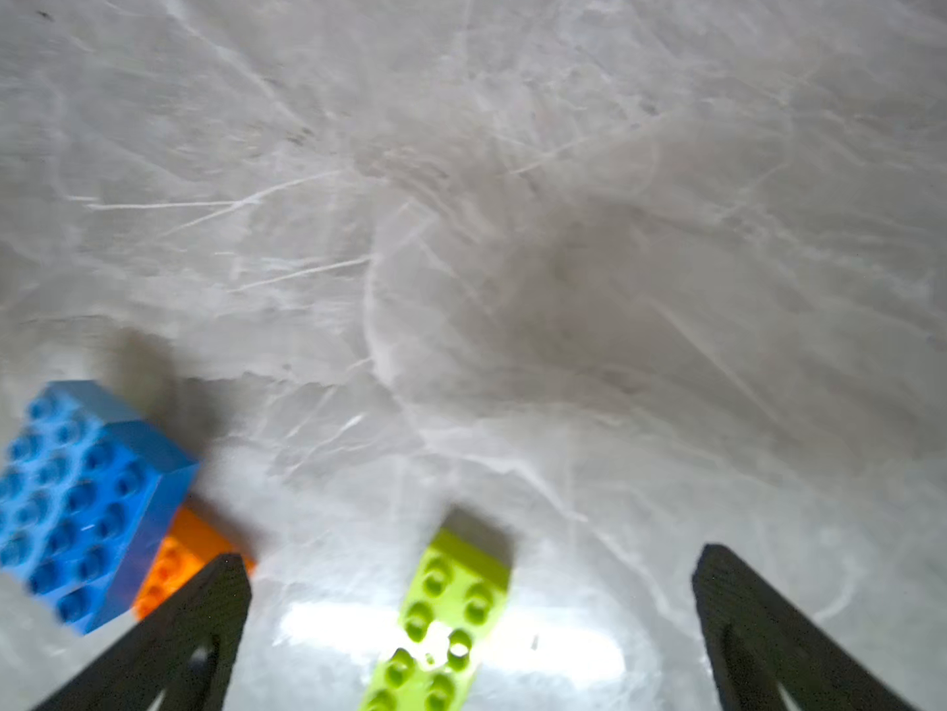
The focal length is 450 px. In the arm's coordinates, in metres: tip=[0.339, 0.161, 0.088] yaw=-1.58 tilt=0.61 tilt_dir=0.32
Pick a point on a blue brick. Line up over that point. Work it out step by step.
Blue brick: at (86, 495)
Going straight down, the gripper lands at: (506, 489)
Error right in the picture ≈ -0.148 m
Error up in the picture ≈ -0.001 m
Picture right, in the arm's axes = (cos(yaw), sin(yaw)) = (cos(-1.58), sin(-1.58)) = (-0.009, -1.000)
Picture up, in the arm's axes = (-sin(yaw), cos(yaw)) = (1.000, -0.009)
Move = error right · picture right + error up · picture up = -0.148 · (-0.009, -1.000) + (-0.001) · (1.000, -0.009) = (0.000, 0.148) m
Target = tip + move = (0.339, 0.161) + (0.000, 0.148) = (0.339, 0.309) m
Distance to move = √(0.000² + 0.148²) = 0.148 m
Lined up before the move (within 0.02 m)? 0.148 ≥ 0.02, so no
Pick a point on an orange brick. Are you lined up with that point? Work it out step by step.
Orange brick: at (191, 547)
Going straight down, the gripper lands at: (506, 489)
Error right in the picture ≈ -0.125 m
Error up in the picture ≈ -0.025 m
Picture right, in the arm's axes = (cos(yaw), sin(yaw)) = (cos(-1.58), sin(-1.58)) = (-0.009, -1.000)
Picture up, in the arm's axes = (-sin(yaw), cos(yaw)) = (1.000, -0.009)
Move = error right · picture right + error up · picture up = -0.125 · (-0.009, -1.000) + (-0.025) · (1.000, -0.009) = (-0.024, 0.125) m
Target = tip + move = (0.339, 0.161) + (-0.024, 0.125) = (0.315, 0.286) m
Distance to move = √((-0.024)² + 0.125²) = 0.127 m
Lined up (within 0.02 m)? 0.127 ≥ 0.02, so no
